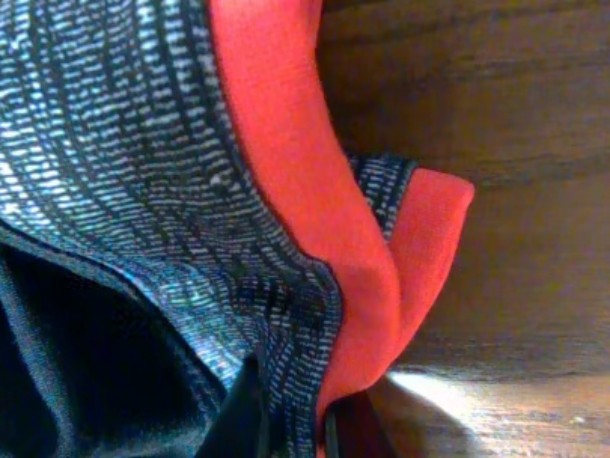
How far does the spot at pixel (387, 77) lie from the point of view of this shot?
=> Roughly 8.0 centimetres.
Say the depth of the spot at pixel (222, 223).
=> Roughly 8.1 centimetres.
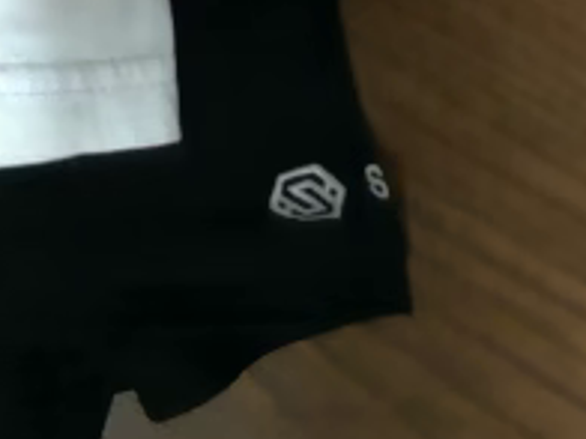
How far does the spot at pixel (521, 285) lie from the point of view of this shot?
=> Roughly 27.3 centimetres.
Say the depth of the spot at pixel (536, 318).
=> Roughly 27.5 centimetres.
